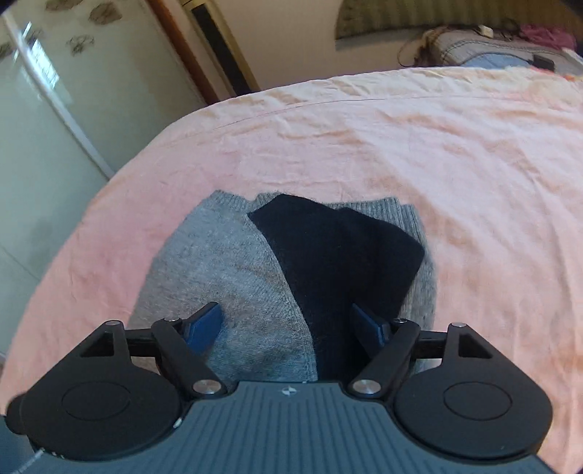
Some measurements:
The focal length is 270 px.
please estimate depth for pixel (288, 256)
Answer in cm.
I'd estimate 15.3 cm.

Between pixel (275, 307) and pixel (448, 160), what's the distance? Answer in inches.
Around 8.2 in.

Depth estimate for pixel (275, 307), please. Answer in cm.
That's 13.0 cm.

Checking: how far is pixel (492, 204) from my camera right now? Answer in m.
It's 0.166 m away.

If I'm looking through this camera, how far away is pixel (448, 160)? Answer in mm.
About 213 mm from the camera.

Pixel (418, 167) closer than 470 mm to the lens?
yes

